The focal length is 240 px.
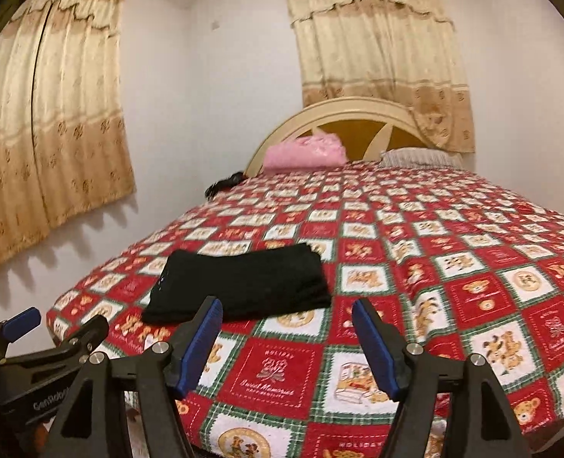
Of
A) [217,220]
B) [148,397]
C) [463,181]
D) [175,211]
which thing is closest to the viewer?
[148,397]

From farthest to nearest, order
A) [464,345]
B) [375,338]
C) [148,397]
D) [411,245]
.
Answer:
[411,245] > [464,345] > [375,338] > [148,397]

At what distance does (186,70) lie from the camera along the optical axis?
72.55 inches

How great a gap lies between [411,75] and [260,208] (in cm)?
177.5

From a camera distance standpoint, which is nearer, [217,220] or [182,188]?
[217,220]

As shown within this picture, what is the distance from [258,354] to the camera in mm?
241

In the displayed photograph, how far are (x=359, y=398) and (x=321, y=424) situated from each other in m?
0.044

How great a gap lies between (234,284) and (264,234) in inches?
10.07

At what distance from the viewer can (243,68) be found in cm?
182.5

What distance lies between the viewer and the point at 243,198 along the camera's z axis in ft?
3.472

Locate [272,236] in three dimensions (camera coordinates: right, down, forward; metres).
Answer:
(-0.024, 0.018, 0.566)

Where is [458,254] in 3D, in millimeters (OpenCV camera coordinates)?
(315, 43, 336)

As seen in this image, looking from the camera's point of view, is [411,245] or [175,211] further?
[175,211]

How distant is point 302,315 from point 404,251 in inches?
9.71

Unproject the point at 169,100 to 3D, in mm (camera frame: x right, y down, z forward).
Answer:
(-1001, -1145, 1699)

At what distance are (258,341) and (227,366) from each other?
0.167 feet

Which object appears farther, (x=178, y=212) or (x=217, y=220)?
(x=178, y=212)

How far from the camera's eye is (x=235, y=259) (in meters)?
0.408

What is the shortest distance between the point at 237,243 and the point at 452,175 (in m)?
1.252

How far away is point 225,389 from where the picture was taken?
19.8 centimetres

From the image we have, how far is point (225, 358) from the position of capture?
23.9 cm

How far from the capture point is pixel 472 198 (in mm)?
672

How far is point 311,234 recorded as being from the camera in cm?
54.2
